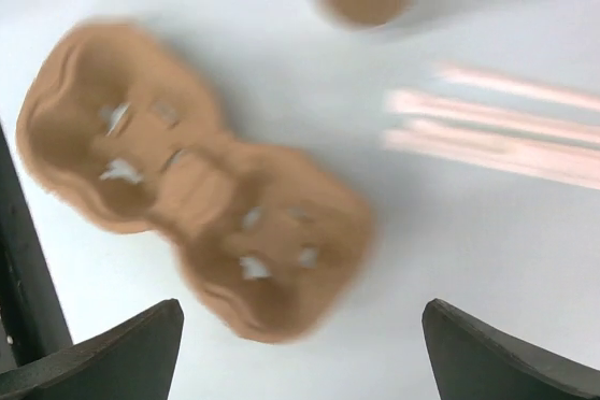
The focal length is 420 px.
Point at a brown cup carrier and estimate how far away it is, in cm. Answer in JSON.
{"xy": [198, 183], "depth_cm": 24.2}
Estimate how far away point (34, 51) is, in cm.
27.4
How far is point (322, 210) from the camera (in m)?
0.25
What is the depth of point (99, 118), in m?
0.27
